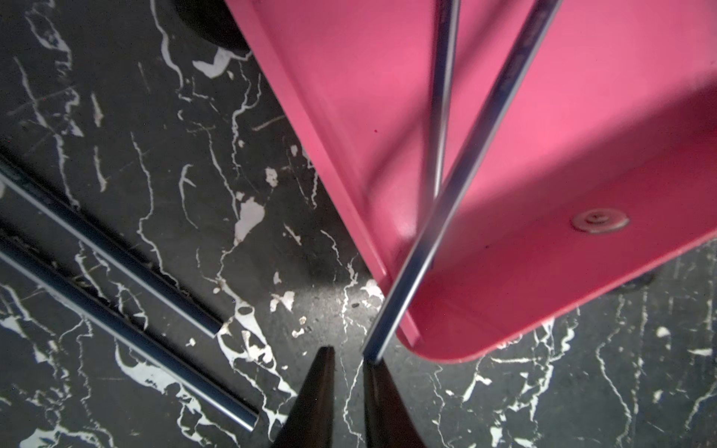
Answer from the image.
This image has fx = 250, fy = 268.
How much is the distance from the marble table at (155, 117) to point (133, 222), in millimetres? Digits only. 47
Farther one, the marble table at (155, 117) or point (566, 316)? point (566, 316)
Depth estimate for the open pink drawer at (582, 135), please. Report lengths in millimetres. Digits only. 106
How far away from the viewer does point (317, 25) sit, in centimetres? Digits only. 9.2
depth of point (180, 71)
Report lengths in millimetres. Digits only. 103
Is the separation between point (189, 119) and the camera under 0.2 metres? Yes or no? Yes
